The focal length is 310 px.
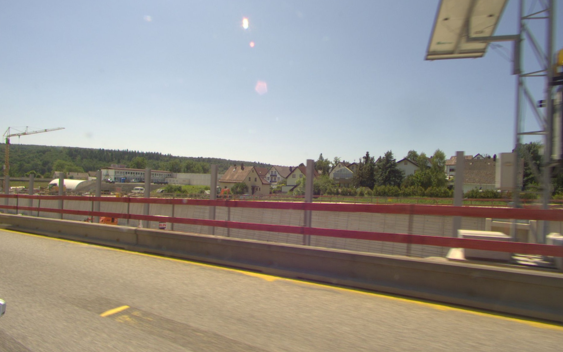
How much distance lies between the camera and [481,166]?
196 ft

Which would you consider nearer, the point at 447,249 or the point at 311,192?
the point at 311,192

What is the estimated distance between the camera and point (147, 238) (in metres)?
7.15

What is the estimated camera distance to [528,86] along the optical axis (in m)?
5.51

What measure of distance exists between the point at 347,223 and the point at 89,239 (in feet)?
91.0

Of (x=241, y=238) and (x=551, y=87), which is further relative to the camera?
(x=241, y=238)

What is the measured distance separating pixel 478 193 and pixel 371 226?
2519cm

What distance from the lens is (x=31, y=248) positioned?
743cm

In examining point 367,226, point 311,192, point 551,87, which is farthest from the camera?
point 367,226

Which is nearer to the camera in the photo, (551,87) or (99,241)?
(551,87)

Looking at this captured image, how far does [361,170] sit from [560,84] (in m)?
72.7

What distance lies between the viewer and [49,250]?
7180 millimetres

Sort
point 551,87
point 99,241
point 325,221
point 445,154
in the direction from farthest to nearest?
point 445,154 → point 325,221 → point 99,241 → point 551,87

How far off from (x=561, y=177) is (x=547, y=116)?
1.16 meters

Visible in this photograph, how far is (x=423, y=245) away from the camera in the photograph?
1130 inches

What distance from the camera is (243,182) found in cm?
7790

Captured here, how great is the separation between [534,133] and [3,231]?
1458 cm

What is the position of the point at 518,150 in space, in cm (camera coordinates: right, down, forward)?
(424, -45, 556)

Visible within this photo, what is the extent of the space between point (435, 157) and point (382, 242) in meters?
43.6

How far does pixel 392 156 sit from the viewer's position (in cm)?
7191

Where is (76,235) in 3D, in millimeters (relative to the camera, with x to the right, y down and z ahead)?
(-5780, 1604, 8706)

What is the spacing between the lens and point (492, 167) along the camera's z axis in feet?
193

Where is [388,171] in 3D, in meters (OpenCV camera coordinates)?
(24.18, -0.99, 70.12)
